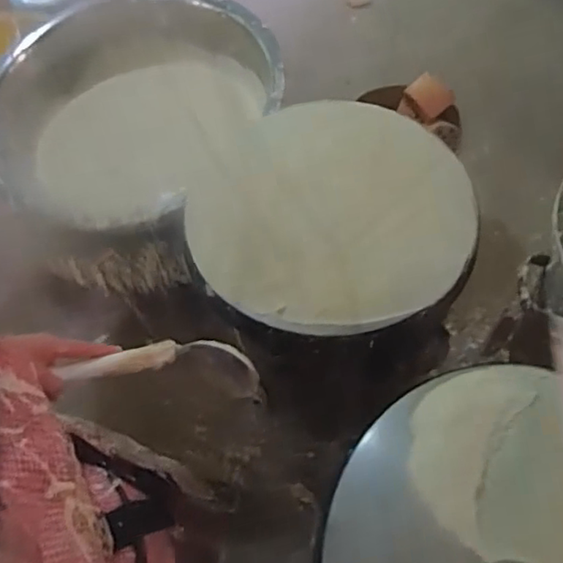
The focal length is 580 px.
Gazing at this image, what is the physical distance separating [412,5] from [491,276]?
1.32 meters

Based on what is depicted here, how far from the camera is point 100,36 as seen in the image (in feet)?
4.28

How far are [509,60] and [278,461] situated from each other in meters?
1.64

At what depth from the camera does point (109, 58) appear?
131.8 cm

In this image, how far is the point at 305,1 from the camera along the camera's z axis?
8.004 feet

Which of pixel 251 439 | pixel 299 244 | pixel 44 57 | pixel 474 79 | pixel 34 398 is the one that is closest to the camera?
pixel 34 398

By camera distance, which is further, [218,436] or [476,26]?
[476,26]

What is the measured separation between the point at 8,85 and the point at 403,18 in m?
1.55

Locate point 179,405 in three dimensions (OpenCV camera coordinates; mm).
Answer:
(-242, 298, 1568)

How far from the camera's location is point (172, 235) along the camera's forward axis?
1.06 metres

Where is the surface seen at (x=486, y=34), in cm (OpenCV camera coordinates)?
(81.0, -97.8, 212.2)

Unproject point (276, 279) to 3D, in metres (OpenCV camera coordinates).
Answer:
(-0.002, -0.006, 0.748)

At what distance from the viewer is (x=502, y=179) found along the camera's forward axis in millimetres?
1776

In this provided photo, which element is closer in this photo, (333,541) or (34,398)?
(34,398)

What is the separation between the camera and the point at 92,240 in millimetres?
1081

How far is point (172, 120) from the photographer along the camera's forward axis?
1217 mm

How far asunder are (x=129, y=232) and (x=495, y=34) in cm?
175.7

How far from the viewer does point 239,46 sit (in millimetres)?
1185

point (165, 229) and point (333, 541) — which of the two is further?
point (165, 229)

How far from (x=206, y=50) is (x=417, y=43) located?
1249mm

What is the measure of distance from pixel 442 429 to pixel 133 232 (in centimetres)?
66.6

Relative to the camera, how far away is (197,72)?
124.4 centimetres

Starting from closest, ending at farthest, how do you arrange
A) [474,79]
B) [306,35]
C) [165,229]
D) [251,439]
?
1. [165,229]
2. [251,439]
3. [474,79]
4. [306,35]
